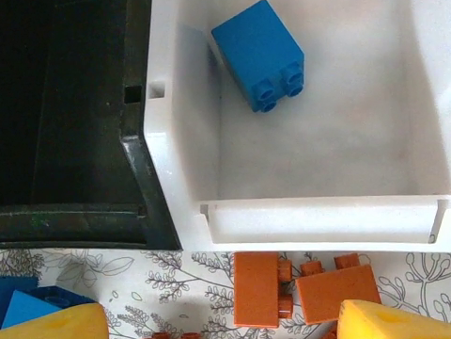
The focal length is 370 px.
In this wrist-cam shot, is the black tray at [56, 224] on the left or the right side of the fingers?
left
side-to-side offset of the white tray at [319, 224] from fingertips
right: 4.1 centimeters
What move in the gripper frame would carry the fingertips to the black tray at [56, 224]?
left: 8.0 centimeters, down: 2.3 centimeters and forward: 8.4 centimeters
